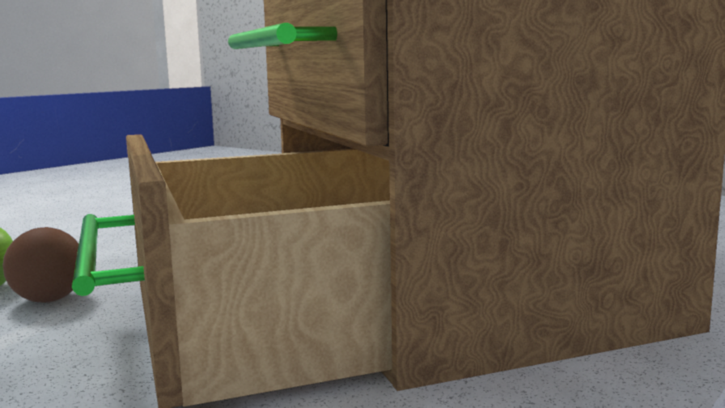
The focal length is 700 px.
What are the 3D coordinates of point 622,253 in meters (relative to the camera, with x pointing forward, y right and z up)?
(0.412, 0.153, -0.029)

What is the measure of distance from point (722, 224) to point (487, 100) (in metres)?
0.478

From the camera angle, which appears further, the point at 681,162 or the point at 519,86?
the point at 681,162

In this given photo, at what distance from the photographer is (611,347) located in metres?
0.422

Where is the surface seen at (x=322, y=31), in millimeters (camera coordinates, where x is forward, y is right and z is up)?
(380, -22, 93)

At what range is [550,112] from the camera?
37.7 cm

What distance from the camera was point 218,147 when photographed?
4.759 ft

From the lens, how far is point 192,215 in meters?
0.553

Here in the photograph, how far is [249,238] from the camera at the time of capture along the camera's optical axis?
0.346 m

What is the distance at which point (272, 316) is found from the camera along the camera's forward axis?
35.8cm

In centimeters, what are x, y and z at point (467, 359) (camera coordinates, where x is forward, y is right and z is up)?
(38.8, 5.8, -8.6)

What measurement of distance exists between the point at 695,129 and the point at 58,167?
1091 millimetres

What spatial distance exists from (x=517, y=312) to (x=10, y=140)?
3.378 feet

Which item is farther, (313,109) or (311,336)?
(313,109)

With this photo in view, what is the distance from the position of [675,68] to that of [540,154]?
9.8 centimetres

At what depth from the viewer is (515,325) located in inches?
15.56

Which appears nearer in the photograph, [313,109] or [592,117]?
[592,117]

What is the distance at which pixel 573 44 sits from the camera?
0.374 m

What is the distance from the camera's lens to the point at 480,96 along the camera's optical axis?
36.1 cm

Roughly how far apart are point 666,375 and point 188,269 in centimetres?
26.6

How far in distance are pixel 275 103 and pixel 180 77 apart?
5.370ft
